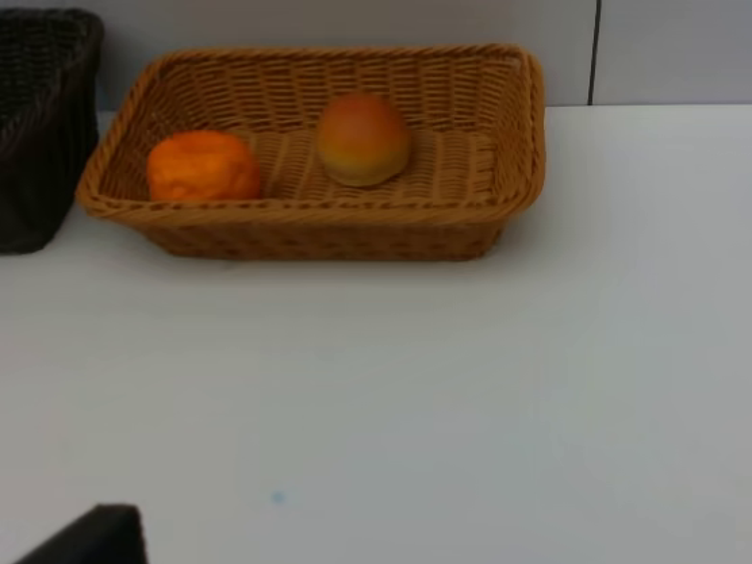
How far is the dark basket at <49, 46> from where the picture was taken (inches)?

about 24.1 inches

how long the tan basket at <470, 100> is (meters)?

about 0.288 meters

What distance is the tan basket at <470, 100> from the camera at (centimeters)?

about 61.7 centimeters

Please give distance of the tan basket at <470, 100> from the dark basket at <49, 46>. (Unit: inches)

about 12.4 inches

